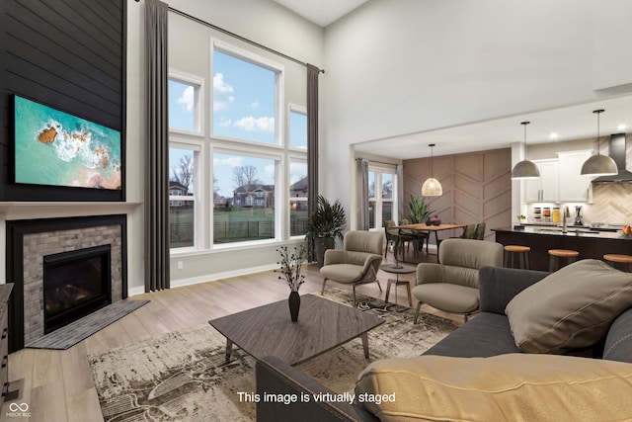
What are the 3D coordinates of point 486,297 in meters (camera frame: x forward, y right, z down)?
(2.38, 1.36, 0.69)

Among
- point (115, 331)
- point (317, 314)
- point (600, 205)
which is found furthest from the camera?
point (600, 205)

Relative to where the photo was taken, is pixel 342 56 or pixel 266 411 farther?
pixel 342 56

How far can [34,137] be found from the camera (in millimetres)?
2932

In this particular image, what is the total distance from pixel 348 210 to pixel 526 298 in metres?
4.75

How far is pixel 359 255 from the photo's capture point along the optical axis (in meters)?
4.37

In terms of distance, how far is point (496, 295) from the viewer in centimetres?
233

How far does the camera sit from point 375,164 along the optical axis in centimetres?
849

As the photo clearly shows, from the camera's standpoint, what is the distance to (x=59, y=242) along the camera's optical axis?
3264mm

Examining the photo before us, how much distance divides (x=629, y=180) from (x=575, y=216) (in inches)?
51.0

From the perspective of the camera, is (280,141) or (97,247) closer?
(97,247)

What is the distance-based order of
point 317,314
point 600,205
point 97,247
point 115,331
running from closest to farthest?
point 317,314, point 115,331, point 97,247, point 600,205

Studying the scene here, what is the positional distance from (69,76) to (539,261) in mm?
7010

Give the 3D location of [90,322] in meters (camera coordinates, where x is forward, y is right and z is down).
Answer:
(3.35, -2.53, 1.25)

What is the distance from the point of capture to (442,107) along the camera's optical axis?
500 cm

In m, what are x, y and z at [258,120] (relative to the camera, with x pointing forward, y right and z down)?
(6.02, -1.16, -1.83)

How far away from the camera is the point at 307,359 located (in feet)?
6.07

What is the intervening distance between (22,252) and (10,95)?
1451mm

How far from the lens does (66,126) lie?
3.29 metres

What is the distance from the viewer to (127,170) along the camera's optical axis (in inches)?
171

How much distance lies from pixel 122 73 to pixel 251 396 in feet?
14.7

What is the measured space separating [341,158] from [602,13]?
440 cm

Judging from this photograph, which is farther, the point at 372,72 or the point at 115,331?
the point at 372,72
